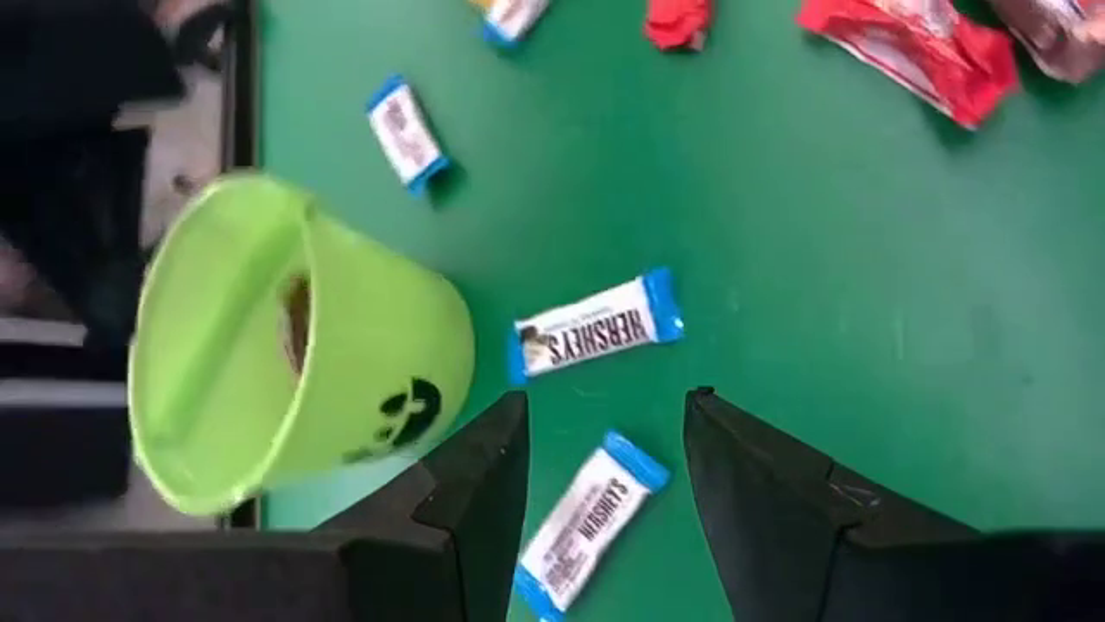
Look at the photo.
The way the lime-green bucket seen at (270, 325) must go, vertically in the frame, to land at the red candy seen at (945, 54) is up.
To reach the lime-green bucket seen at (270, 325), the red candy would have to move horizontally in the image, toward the left.
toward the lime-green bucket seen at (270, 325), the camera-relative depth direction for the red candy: farther
